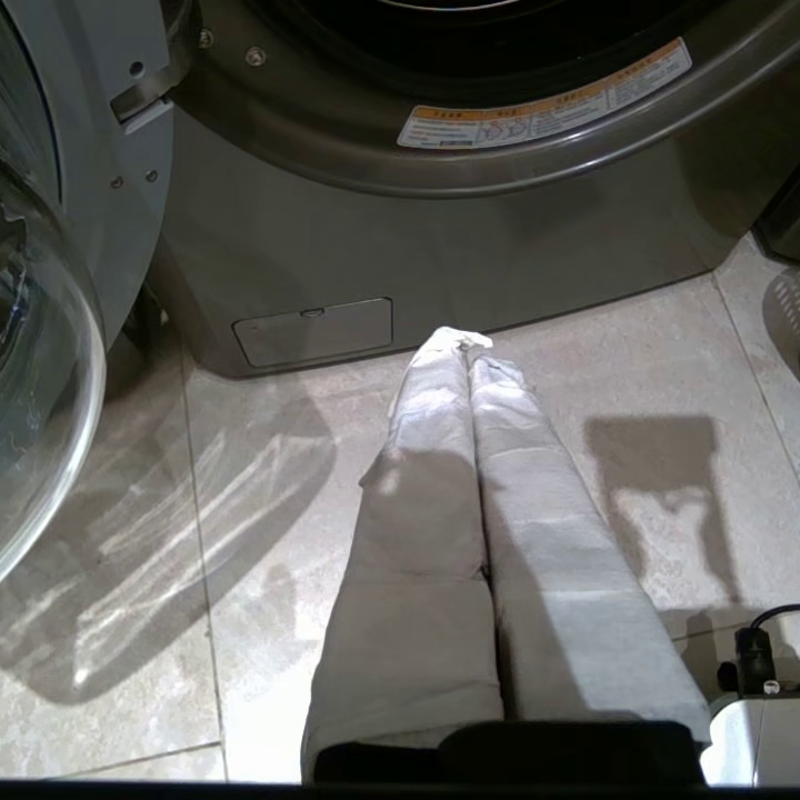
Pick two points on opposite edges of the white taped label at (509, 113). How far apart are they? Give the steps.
Actual size ≈ 23.7 cm
Opposite edges: (398, 143), (689, 67)
Size in pixels = sqrt((689 - 398)^2 + (143 - 67)^2) = 301 px
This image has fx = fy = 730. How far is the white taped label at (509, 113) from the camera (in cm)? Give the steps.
Distance from the camera = focal length * actual size / size in pixels = 730 * 23.7 / 301 = 57.5 cm
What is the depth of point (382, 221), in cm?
59.8
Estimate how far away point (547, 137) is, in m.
0.586
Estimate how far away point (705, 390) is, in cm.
83.6
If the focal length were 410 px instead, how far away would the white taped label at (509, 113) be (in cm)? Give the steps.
Distance from the camera = focal length * actual size / size in pixels = 410 * 23.7 / 301 = 32.3 cm
